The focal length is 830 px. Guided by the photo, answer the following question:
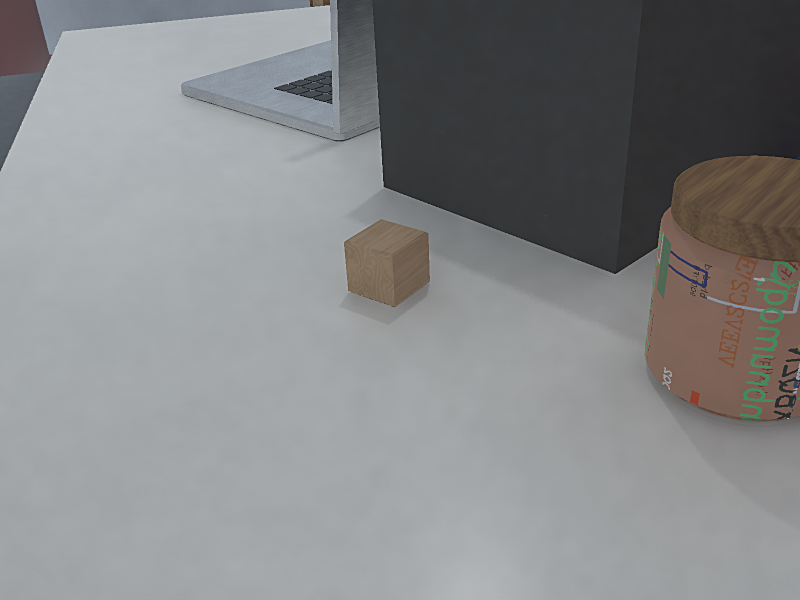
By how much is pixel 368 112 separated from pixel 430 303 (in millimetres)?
293

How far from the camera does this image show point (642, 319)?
0.443 meters

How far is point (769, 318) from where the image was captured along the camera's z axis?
0.334m

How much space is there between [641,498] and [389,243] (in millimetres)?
197

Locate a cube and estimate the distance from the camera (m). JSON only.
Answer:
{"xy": [387, 262], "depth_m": 0.451}

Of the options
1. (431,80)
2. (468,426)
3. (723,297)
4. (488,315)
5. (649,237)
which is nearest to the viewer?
(723,297)

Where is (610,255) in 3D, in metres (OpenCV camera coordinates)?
(0.123, -0.026, 0.482)

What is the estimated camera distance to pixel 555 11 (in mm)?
445

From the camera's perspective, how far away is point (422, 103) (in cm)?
54.7

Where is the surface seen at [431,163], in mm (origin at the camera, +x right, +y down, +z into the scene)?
(21, -93, 563)

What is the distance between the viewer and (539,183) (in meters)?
0.500

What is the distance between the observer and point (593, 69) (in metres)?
0.441

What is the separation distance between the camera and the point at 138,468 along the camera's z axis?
14.14 inches

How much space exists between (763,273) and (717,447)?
7.9 centimetres

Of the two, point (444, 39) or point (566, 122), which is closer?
point (566, 122)

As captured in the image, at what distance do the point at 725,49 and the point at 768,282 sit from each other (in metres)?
0.215

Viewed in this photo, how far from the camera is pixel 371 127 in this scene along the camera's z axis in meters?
0.717

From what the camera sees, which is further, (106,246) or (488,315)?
(106,246)
